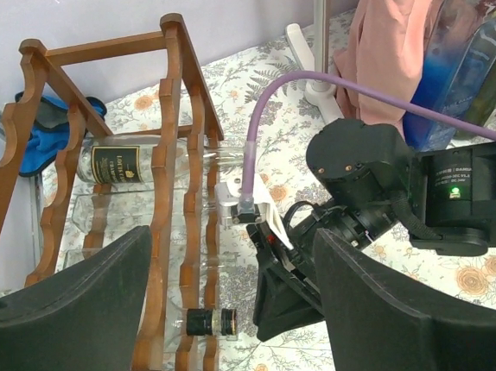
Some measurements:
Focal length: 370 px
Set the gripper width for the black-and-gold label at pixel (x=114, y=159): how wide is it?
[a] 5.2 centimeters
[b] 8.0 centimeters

b

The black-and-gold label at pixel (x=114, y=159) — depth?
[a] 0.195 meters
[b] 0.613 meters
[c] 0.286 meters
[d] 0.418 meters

b

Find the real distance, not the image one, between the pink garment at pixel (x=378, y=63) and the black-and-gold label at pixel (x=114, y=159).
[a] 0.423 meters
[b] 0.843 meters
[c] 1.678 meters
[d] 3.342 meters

a

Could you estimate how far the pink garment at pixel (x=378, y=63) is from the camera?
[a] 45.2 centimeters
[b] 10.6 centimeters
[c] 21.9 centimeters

a

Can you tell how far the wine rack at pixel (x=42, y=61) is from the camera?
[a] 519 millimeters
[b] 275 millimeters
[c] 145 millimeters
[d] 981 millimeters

a

